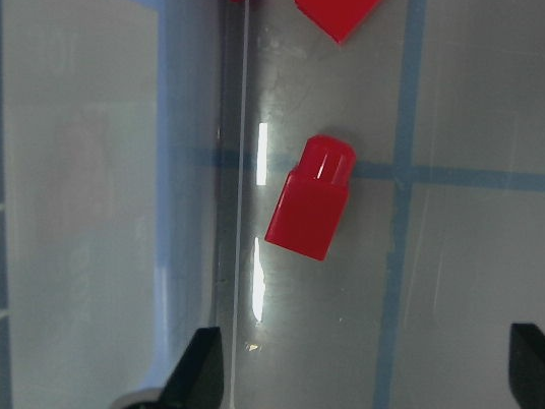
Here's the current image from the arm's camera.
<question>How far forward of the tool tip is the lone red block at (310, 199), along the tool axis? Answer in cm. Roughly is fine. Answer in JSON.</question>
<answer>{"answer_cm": 7}</answer>
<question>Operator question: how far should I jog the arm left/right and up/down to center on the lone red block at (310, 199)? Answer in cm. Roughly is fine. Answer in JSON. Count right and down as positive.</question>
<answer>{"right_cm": -2, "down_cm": -3}</answer>
